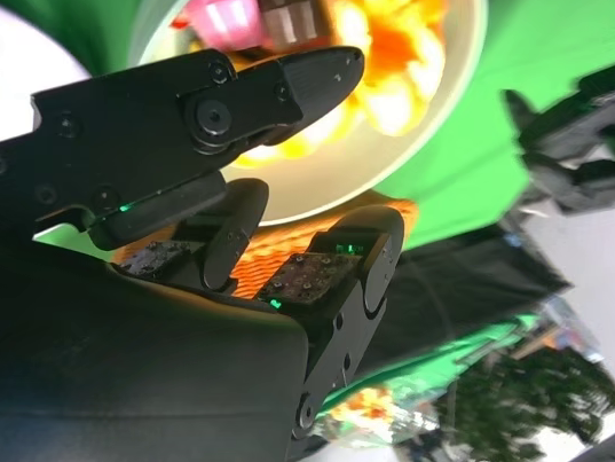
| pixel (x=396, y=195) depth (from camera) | 21 inches |
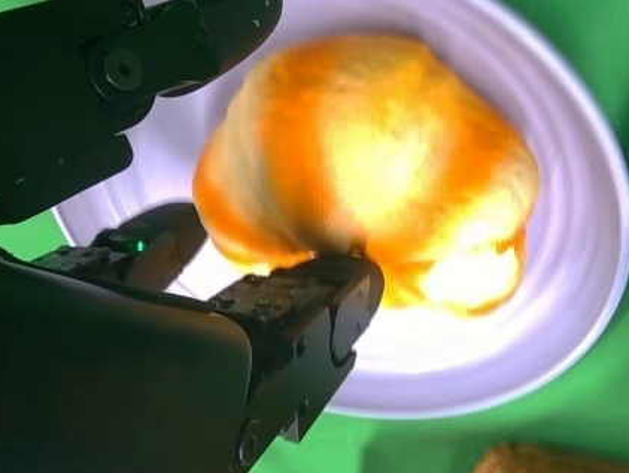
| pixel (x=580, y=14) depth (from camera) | 6 inches |
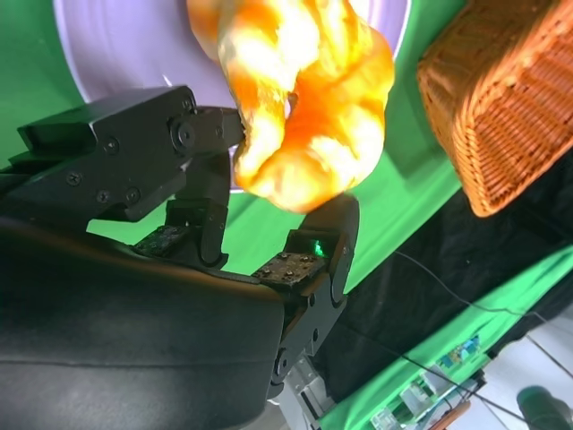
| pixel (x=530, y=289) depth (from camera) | 29 inches |
